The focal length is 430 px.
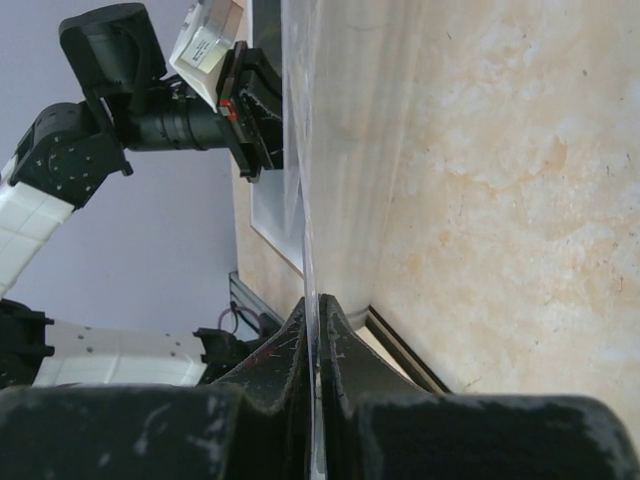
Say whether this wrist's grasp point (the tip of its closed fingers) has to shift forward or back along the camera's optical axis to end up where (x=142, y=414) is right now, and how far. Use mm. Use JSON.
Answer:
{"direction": "back", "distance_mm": 117}

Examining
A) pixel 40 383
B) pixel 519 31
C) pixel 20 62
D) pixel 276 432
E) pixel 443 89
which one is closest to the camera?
pixel 276 432

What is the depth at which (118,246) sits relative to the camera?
2.745ft

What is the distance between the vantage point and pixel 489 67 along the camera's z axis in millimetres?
285

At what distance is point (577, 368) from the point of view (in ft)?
0.84

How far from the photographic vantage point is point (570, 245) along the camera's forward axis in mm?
251

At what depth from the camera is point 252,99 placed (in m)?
0.34

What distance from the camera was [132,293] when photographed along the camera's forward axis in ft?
2.85

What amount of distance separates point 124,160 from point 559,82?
0.34 meters

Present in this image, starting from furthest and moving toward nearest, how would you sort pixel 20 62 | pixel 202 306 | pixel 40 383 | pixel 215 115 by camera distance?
1. pixel 202 306
2. pixel 20 62
3. pixel 40 383
4. pixel 215 115

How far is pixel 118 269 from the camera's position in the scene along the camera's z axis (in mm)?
846

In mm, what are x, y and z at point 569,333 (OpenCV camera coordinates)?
(152, 57, 257)

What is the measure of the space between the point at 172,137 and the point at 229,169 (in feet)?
1.72

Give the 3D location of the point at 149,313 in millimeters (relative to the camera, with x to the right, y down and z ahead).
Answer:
(-350, 150, 891)

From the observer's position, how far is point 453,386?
0.36 meters

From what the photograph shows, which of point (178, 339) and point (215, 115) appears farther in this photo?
point (178, 339)

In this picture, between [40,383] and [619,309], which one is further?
[40,383]

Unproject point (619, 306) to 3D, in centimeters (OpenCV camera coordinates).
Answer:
(16.3, 3.6, 22.9)

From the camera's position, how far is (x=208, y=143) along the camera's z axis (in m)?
0.38

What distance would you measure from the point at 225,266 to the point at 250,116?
0.63 m

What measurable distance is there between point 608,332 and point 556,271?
4.4 centimetres

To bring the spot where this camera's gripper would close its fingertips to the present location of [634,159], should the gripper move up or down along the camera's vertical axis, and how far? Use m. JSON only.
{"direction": "up", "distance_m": 0.063}

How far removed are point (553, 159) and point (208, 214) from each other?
2.444 ft

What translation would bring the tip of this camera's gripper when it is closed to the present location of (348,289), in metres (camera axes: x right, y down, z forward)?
(0.030, 0.030, 0.301)

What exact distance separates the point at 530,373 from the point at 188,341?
45.4cm

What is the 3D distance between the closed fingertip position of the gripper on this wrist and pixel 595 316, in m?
0.18
